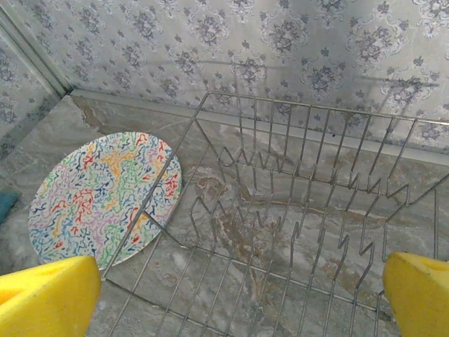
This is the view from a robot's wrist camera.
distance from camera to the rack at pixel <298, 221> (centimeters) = 41.3
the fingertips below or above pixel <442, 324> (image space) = above
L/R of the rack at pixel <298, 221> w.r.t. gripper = right
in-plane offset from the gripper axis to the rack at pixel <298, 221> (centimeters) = right by 8.5 / down by 18.5
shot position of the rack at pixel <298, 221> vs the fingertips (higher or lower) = higher
